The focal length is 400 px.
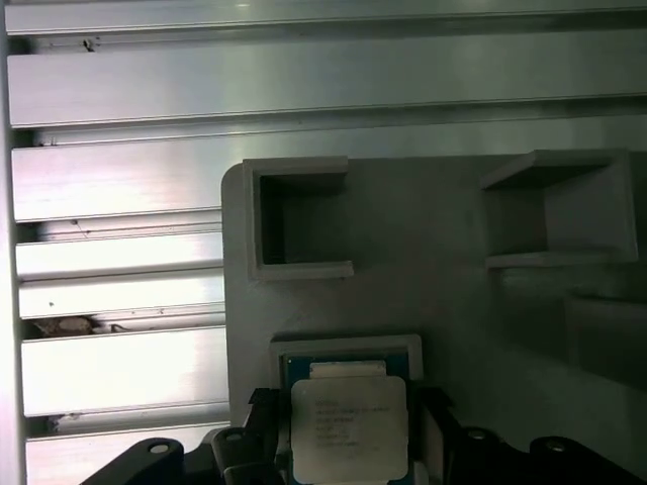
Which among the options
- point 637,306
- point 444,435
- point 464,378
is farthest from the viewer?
point 464,378

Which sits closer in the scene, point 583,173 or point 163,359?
point 583,173

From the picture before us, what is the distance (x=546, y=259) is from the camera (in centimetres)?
13.0

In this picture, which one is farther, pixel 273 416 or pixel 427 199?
pixel 427 199

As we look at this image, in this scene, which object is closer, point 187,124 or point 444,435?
point 444,435

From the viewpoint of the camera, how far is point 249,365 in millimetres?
159

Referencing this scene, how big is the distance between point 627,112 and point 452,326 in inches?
5.05

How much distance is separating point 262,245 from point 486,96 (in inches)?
4.86

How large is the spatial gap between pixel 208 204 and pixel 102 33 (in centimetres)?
8.7

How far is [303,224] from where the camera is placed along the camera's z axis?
0.163 metres

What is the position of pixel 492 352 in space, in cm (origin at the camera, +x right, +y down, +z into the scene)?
(7.0, 4.3, 16.4)

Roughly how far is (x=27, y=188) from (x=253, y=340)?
0.371 ft

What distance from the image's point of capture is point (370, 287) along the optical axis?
16.3cm

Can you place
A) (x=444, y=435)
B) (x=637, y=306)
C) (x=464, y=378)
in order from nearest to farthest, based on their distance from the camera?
1. (x=444, y=435)
2. (x=637, y=306)
3. (x=464, y=378)

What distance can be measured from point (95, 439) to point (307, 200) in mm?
131

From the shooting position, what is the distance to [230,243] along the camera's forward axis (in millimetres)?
162

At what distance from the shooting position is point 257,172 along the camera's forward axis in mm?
125

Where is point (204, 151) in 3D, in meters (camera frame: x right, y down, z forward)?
(-0.050, -0.041, 0.168)

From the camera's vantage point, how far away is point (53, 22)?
0.551 ft

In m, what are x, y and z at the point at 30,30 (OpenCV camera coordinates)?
(-0.124, -0.092, 0.167)

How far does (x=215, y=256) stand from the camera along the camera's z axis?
167 mm

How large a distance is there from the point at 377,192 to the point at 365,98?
0.043 metres

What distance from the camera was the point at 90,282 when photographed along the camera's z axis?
0.541 ft
